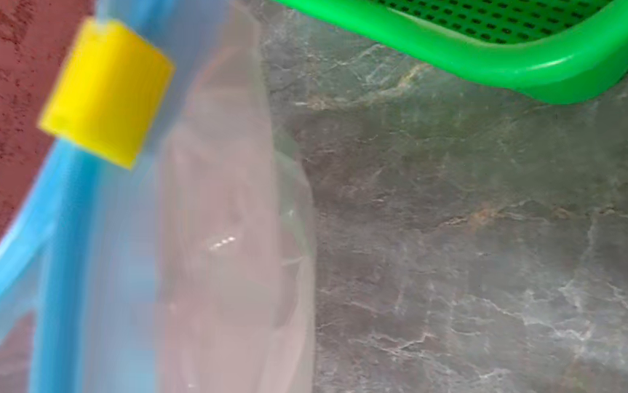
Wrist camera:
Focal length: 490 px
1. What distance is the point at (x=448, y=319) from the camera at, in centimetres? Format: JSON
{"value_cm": 27.2}
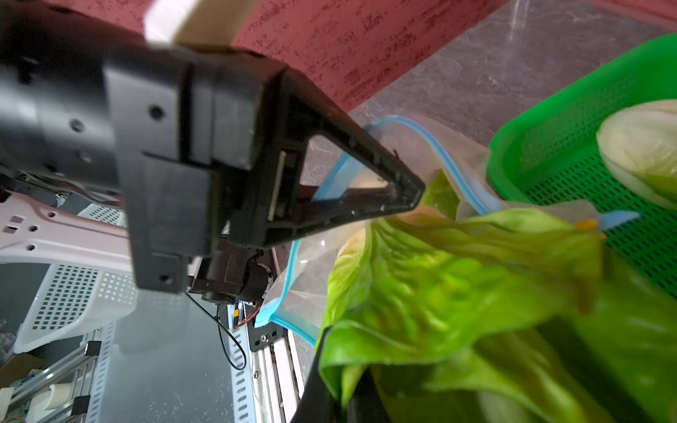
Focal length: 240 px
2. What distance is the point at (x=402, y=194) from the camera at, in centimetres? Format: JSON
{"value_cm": 11.6}
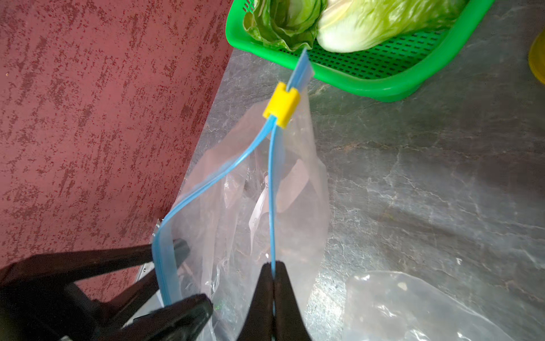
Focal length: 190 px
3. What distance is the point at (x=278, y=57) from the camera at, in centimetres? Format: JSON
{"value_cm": 26.4}
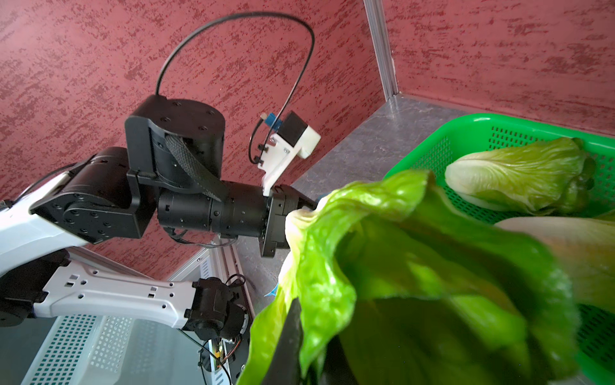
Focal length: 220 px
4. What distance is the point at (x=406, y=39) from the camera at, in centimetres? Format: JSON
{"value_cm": 61.8}
